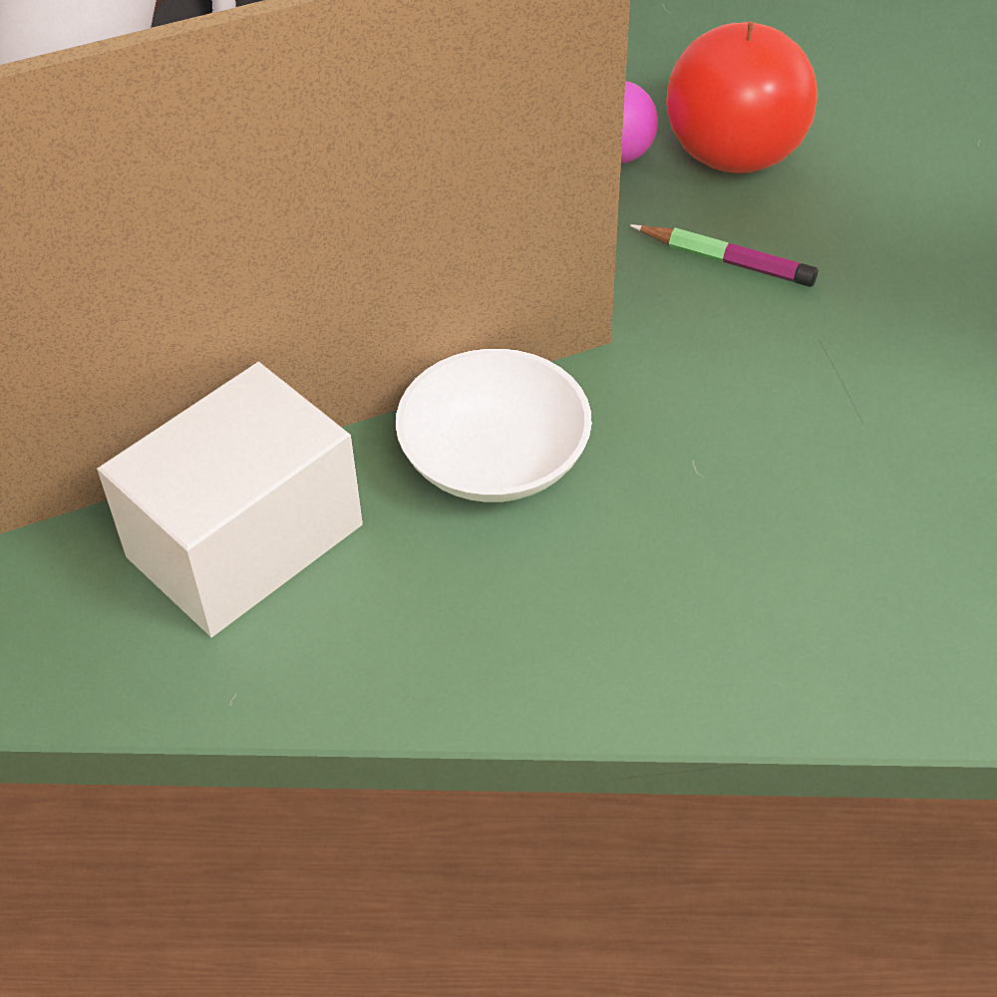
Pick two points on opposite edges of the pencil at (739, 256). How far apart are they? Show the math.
True size: about 9.7 cm
Edges: (630, 226), (815, 277)
Size in pixels = sqrt((815 - 630)^2 + (277 - 226)^2) = 192 px
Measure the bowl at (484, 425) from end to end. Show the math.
True size: about 8.5 cm
Edges: (396, 425), (590, 425)
Size in pixels = 590 - 396 = 194 px
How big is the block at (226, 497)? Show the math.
True size: about 10.5 cm
Edges: (136, 566), (331, 420)
Size in pixels = sqrt((331 - 136)^2 + (566 - 420)^2) = 244 px
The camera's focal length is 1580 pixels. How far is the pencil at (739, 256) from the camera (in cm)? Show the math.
Depth = focal length * true size / size in pixels = 1580 * 9.7 / 192 = 79.8 cm
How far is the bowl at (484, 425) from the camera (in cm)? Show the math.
Depth = focal length * true size / size in pixels = 1580 * 8.5 / 194 = 69.2 cm
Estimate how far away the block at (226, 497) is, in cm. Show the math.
Depth = focal length * true size / size in pixels = 1580 * 10.5 / 244 = 68.0 cm
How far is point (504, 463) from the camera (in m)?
0.703
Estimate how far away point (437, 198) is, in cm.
64.4
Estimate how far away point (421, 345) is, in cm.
70.4
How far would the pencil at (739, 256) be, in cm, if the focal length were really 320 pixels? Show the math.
Depth = focal length * true size / size in pixels = 320 * 9.7 / 192 = 16.2 cm
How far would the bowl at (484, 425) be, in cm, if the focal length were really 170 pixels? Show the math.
Depth = focal length * true size / size in pixels = 170 * 8.5 / 194 = 7.4 cm
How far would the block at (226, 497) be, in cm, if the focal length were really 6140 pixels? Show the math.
Depth = focal length * true size / size in pixels = 6140 * 10.5 / 244 = 264.2 cm
